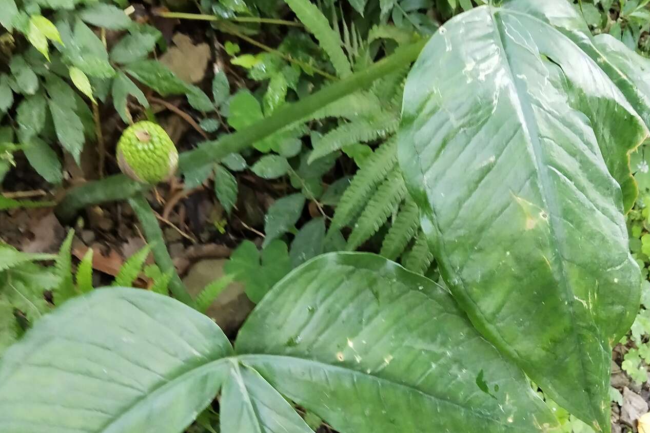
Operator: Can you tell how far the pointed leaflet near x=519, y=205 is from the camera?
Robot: 316 mm
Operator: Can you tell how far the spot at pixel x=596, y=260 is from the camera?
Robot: 324 mm
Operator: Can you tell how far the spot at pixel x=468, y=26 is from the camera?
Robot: 326 mm
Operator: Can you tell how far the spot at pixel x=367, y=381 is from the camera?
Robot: 345 mm
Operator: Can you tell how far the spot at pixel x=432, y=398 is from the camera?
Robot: 347 mm
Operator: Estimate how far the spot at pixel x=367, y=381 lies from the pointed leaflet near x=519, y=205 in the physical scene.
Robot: 100 mm
